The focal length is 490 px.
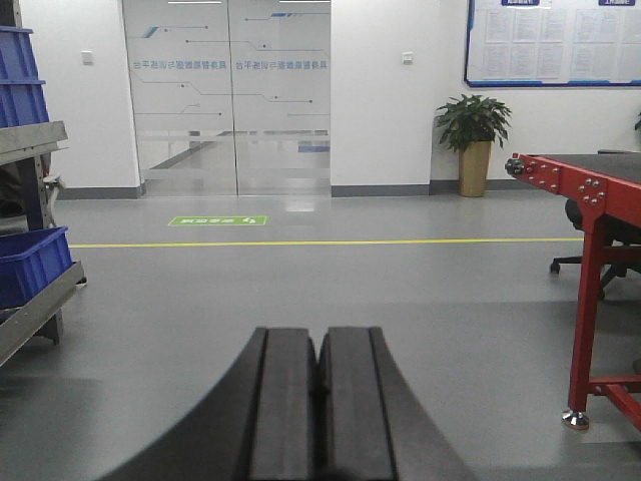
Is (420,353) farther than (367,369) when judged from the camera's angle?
Yes

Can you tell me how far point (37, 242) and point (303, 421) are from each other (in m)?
1.871

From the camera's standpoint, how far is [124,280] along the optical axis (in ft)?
8.693

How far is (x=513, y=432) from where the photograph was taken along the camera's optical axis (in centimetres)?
147.2

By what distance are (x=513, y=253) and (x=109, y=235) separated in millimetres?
2635

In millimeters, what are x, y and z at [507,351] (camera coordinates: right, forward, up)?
(754, 1905, -507)

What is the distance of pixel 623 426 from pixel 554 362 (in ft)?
1.151

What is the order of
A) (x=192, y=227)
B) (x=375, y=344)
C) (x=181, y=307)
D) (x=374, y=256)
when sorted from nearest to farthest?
(x=375, y=344) < (x=181, y=307) < (x=374, y=256) < (x=192, y=227)

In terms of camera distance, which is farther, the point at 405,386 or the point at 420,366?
the point at 420,366

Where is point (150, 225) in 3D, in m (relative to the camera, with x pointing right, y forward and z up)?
(-1.175, 3.701, -0.058)

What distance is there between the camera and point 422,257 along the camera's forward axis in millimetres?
2945

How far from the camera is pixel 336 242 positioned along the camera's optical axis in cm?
323.9

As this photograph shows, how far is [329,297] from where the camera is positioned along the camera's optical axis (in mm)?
2400

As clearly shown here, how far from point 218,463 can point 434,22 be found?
4637 millimetres

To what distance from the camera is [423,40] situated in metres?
4.282

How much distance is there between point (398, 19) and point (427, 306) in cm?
286.1

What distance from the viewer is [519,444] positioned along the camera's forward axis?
1420 mm

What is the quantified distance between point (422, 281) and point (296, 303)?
2.252 ft

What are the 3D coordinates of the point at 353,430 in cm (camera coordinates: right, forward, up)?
(0.7, 8.1, -3.4)

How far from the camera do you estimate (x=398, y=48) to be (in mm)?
4292

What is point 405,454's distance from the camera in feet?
0.247

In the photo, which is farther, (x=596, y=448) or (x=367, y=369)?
(x=596, y=448)

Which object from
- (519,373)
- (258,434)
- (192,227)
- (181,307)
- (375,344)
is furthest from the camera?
(192,227)
